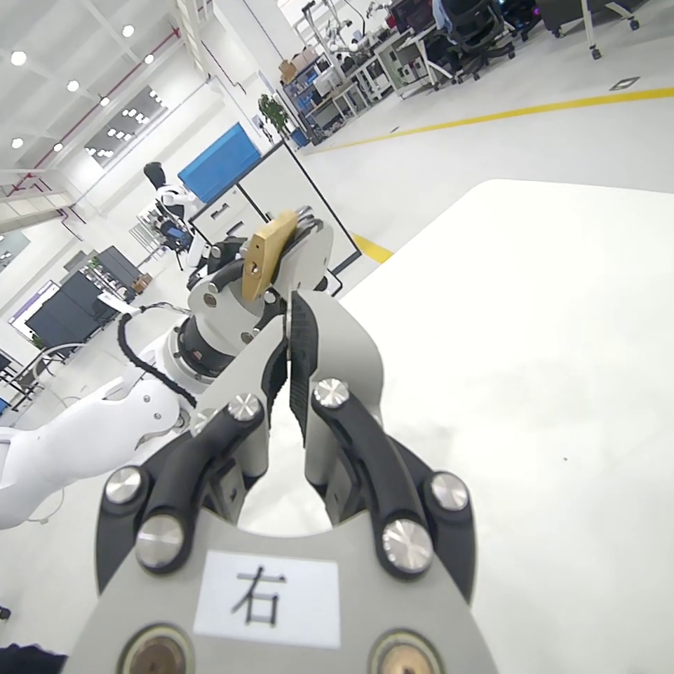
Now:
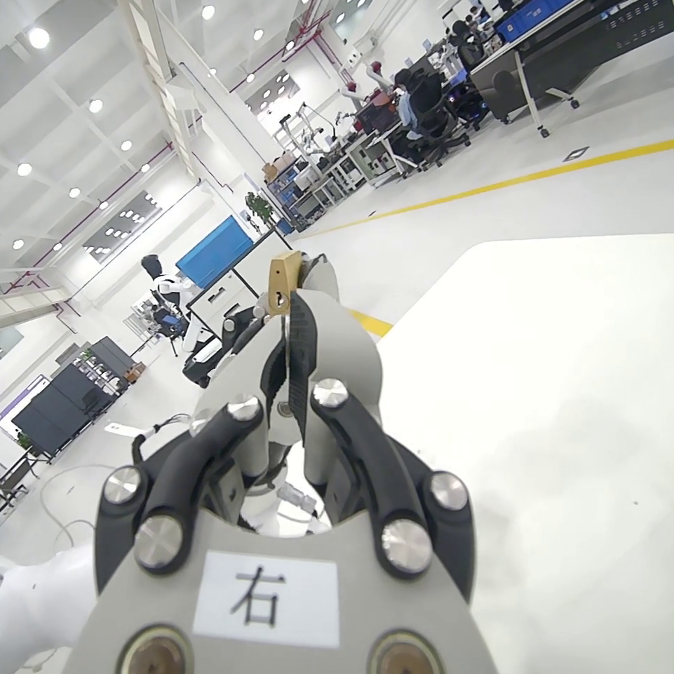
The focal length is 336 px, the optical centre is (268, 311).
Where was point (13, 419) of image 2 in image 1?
[26, 321]
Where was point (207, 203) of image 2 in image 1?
[216, 104]
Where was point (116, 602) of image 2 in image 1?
on the gripper
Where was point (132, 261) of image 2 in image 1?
[136, 167]
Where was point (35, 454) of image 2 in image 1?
[49, 354]
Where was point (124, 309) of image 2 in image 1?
[129, 218]
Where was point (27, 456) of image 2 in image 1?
[42, 355]
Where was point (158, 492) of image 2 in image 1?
on the gripper
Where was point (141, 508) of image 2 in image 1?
on the gripper
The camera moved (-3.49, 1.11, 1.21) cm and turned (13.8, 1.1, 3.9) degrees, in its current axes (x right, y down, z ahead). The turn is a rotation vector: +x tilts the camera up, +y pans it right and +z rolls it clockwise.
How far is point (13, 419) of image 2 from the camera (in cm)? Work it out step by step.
Match in image 1: (26, 321)
Lens distortion: too large to triangulate
Depth by eye: about 576.7 cm
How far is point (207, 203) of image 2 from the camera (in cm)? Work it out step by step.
Match in image 1: (216, 104)
Lens distortion: small
Without the rotation = (216, 104) rotated by (-13.8, -1.1, -3.9) degrees = (205, 206)
Shift in y = 206 - 203 = 3 px, too small to triangulate
Depth by eye: about 690.2 cm
